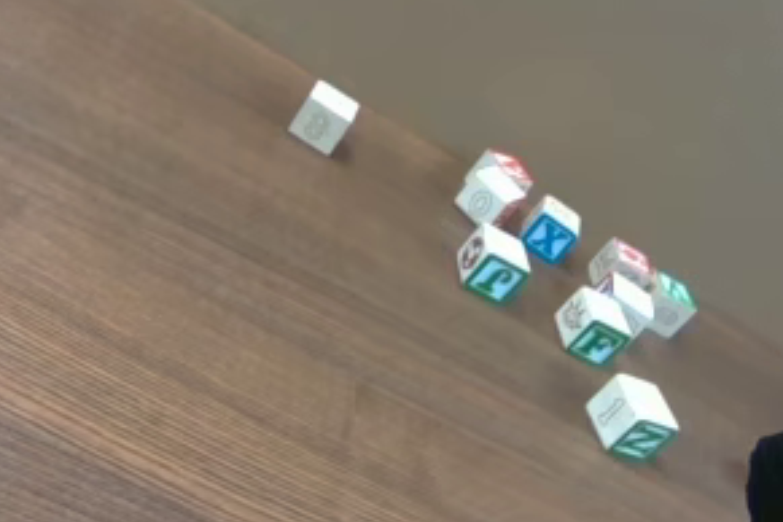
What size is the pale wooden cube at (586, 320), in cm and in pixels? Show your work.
Real size ≈ 4.0 cm
Edge pixels: (567, 301), (617, 350)
Size in the image = √((617 - 567)² + (350 - 301)²) = 70 px
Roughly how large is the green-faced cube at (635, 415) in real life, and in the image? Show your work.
Real size ≈ 4.0 cm
Edge pixels: (604, 448), (657, 394)
Size in the image = √((657 - 604)² + (448 - 394)²) = 76 px
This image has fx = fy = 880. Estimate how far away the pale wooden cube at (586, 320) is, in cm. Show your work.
Distance from the camera = focal length · real size / size in the image = 880 · 4.0 / 70 = 50.3 cm
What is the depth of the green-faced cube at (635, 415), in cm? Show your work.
Distance from the camera = focal length · real size / size in the image = 880 · 4.0 / 76 = 46.3 cm
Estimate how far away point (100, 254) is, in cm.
36.9
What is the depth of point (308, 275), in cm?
43.7
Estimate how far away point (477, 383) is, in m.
0.444
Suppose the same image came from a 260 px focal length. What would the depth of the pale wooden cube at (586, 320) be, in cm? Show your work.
Distance from the camera = focal length · real size / size in the image = 260 · 4.0 / 70 = 14.9 cm
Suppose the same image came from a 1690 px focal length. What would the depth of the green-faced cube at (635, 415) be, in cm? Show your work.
Distance from the camera = focal length · real size / size in the image = 1690 · 4.0 / 76 = 88.9 cm
